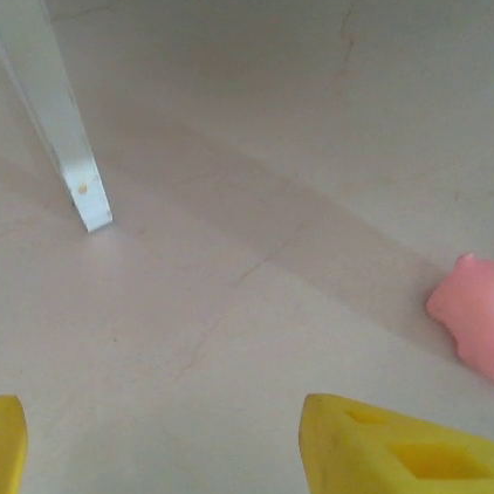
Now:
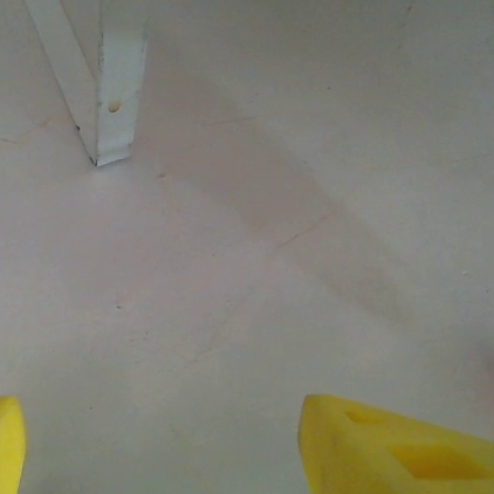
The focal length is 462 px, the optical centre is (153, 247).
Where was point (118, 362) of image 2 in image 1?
[116, 383]
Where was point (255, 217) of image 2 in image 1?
[221, 254]
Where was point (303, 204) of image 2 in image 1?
[263, 237]
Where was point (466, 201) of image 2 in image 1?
[416, 214]
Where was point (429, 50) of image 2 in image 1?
[367, 89]
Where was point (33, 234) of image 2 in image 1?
[45, 291]
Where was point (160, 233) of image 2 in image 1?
[143, 277]
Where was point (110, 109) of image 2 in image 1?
[80, 191]
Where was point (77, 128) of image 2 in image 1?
[73, 204]
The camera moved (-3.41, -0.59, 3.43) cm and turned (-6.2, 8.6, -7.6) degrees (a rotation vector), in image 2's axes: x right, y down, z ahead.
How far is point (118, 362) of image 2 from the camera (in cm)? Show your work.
Same point in image 1: (116, 383)
Lens distortion: small
Without the rotation = (116, 383) rotated by (6.2, -8.6, 7.6) degrees = (32, 322)
Parallax in x = 32 − 118 = -86 px
Pixels from centre = 32 − 153 = -121 px
Depth = (focal length × move right − pixels from centre × move ahead) / parallax = (462 × (-3.41) − (-121) × 3.43) / (-86) = (-1575.42 − (-415.03)) / (-86) = -1160.39 / (-86) = 13.5 cm
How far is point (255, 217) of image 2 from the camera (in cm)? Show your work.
Same point in image 1: (221, 254)
Lens distortion: small
Without the rotation = (221, 254) rotated by (6.2, -8.6, 7.6) degrees = (153, 208)
Parallax in x = 153 − 255 = -102 px
Pixels from centre = 153 − 153 = 0 px
Depth = (focal length × move right − pixels from centre × move ahead) / parallax = (462 × (-3.41) − 0 × 3.43) / (-102) = (-1575.42 − 0) / (-102) = -1575.42 / (-102) = 15.4 cm
